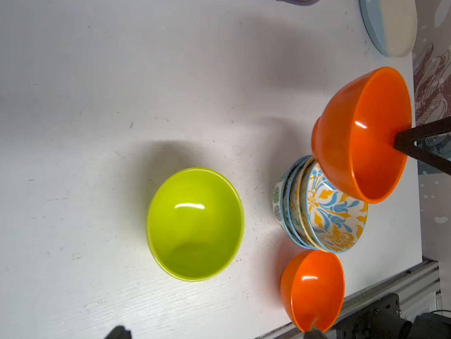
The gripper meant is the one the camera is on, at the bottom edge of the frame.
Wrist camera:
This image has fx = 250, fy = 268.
Q1. distance left right from fingers to the orange bowl at pixel (368,110)?
(A) left: 6.0 inches
(B) right: 6.0 inches
A1. B

Q2. What lateral correction lines the TCP up with the lime green bowl at pixel (195,212)?
(A) right: 1.2 inches
(B) left: 1.2 inches
A2. B

Q3. How far is the leaf-print bowl at pixel (336,214) from my fingertips?
(A) 6.1 inches
(B) 3.1 inches
(C) 12.3 inches
A3. C

